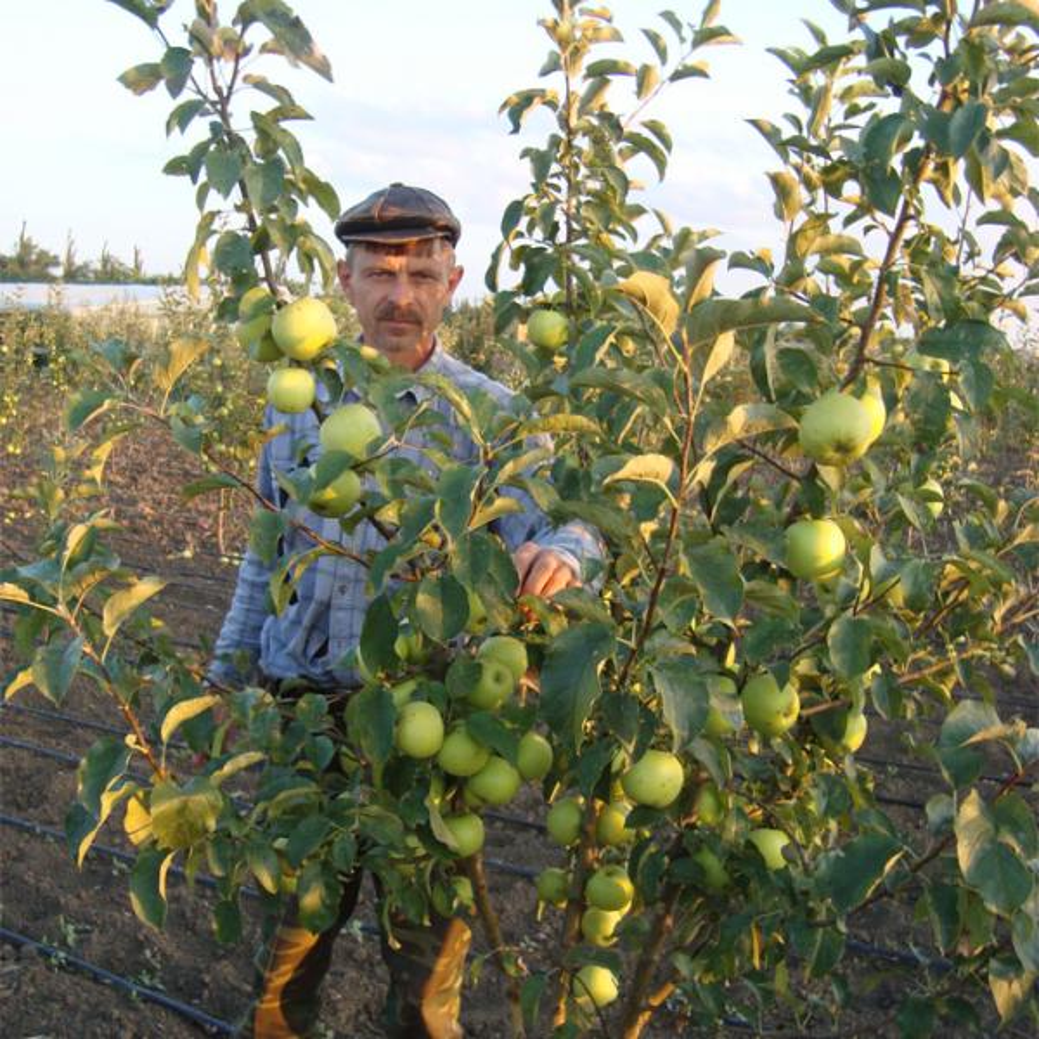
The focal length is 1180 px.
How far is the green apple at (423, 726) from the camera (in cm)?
120.1
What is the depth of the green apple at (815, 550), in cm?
113.0
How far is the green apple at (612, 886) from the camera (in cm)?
147.9
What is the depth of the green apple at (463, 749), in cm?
124.4
